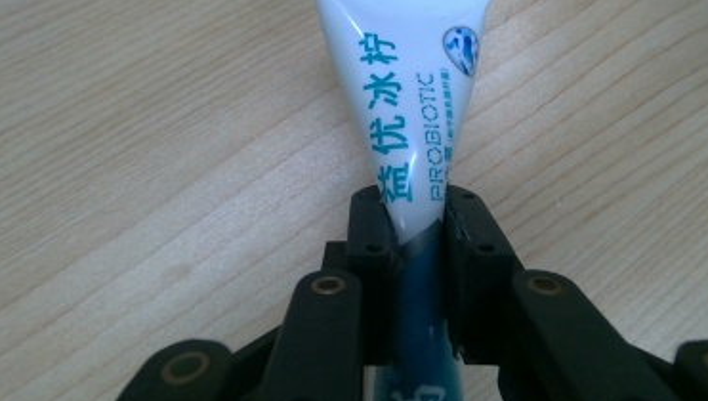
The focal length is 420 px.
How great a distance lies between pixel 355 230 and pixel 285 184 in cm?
4.8

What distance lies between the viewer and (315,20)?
0.13 metres

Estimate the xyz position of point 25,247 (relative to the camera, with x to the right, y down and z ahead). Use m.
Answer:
(-0.098, 0.014, 0.127)

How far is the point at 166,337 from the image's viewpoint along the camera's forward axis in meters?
0.12

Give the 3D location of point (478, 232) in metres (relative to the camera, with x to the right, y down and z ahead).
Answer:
(0.025, 0.006, 0.081)

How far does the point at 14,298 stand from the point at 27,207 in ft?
0.09

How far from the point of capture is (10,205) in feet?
0.42

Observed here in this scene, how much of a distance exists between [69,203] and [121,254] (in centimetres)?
2.2

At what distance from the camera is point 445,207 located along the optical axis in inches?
3.65

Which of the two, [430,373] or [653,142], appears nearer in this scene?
[430,373]

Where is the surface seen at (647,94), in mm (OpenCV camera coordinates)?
(92, -33, 125)

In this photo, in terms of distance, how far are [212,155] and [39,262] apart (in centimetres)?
6.1

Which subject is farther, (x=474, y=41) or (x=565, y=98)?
(x=565, y=98)

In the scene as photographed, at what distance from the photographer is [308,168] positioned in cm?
12.7

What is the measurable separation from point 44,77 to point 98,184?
3.7 centimetres

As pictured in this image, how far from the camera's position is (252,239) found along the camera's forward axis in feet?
0.41

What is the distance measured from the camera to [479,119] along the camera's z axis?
0.13 metres

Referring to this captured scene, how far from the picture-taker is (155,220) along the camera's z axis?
5.00 inches

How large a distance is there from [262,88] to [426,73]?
0.06 meters

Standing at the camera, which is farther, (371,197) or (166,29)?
(166,29)

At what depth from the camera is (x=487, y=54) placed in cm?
12.7
